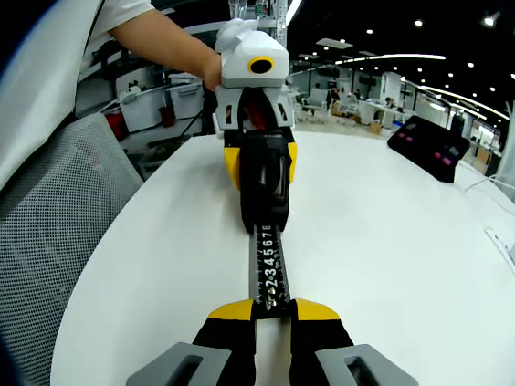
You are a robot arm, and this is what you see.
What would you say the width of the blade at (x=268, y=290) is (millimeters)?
24 millimeters.

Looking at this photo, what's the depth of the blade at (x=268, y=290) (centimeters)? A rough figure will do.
12 centimeters.

